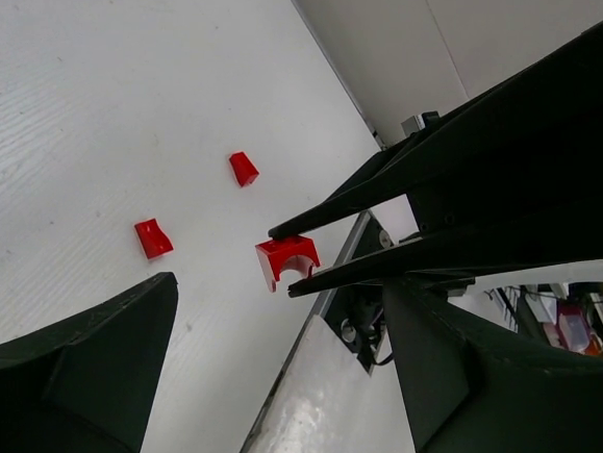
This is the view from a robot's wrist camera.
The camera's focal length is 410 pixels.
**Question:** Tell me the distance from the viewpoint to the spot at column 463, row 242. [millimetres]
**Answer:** 137 millimeters

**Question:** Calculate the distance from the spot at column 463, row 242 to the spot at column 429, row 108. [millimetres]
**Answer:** 604 millimeters

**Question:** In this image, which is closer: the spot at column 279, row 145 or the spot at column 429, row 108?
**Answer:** the spot at column 279, row 145

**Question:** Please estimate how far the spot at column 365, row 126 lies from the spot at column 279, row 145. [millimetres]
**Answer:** 221 millimeters

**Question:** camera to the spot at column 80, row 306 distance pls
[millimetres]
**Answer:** 298 millimeters

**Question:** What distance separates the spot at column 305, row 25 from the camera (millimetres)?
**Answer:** 608 millimeters

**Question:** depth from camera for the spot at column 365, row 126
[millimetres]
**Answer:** 672 millimeters

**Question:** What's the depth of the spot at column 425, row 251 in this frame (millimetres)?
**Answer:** 139 millimeters

